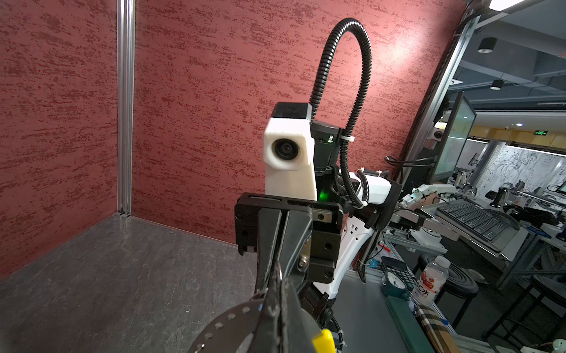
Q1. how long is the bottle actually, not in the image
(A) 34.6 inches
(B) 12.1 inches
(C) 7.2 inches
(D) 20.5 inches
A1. C

